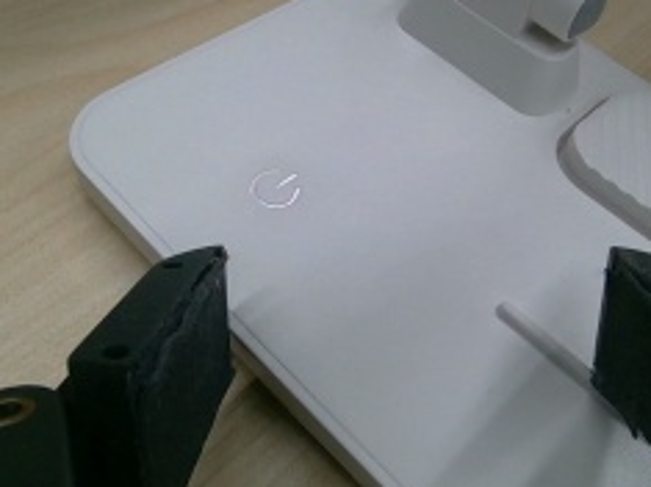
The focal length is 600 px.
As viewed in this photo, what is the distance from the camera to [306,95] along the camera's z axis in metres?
0.14

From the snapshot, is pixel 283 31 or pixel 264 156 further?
pixel 283 31

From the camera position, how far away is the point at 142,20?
170 millimetres

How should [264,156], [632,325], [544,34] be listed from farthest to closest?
[544,34] → [264,156] → [632,325]

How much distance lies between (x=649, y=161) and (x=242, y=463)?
0.11 meters

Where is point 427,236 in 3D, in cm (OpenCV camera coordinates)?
(1.9, -0.1, 11.0)

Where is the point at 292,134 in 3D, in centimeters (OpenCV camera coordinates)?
(-0.6, -2.2, 12.1)

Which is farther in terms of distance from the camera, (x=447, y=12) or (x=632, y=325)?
(x=447, y=12)

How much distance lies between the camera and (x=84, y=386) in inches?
2.43

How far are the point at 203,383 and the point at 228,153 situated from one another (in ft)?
0.17

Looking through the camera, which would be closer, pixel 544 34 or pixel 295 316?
pixel 295 316

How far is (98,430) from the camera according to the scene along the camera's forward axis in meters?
0.06

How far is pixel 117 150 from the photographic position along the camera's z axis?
0.423ft

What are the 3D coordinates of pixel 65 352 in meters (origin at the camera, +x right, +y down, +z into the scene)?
(-0.047, 0.020, 0.113)

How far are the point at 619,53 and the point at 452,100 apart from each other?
81mm

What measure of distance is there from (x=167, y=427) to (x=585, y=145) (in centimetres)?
11.5

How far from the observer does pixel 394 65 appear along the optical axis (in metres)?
0.14

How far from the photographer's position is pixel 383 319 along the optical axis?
0.10m

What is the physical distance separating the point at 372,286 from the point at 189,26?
10.6cm

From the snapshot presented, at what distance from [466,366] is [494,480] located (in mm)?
18

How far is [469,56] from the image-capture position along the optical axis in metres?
0.14

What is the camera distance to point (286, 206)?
0.11 meters

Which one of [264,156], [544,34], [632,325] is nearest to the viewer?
[632,325]
